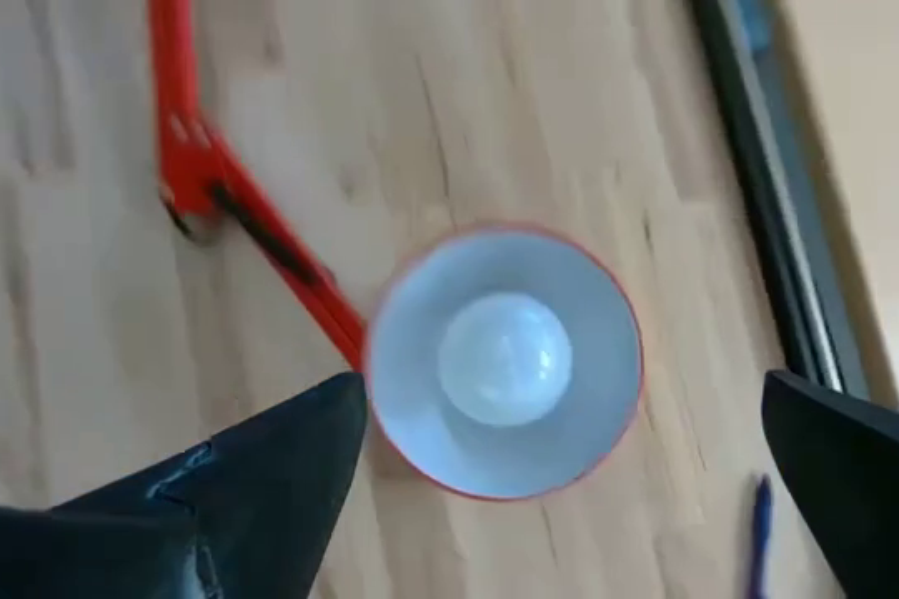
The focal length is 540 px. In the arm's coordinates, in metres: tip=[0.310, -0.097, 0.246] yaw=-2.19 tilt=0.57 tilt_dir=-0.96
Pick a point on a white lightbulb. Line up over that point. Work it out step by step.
White lightbulb: pixel (505, 358)
Where the gripper would land: (477, 392)
Error right in the picture: about 0.011 m
Error up in the picture: about 0.014 m
Picture right, in the arm's axes = (cos(yaw), sin(yaw)) = (cos(-2.19), sin(-2.19)) = (-0.580, -0.814)
Picture up, in the arm's axes = (-sin(yaw), cos(yaw)) = (0.814, -0.580)
Move = error right * picture right + error up * picture up = 0.011 * (-0.580, -0.814) + 0.014 * (0.814, -0.580) = (0.005, -0.017) m
Target = tip + move = (0.310, -0.097) + (0.005, -0.017) = (0.315, -0.114) m
Length of the move = sqrt(0.005^2 + (-0.017)^2) = 0.018 m
Lined up already (within 0.02 m)? 0.018 < 0.02, so yes
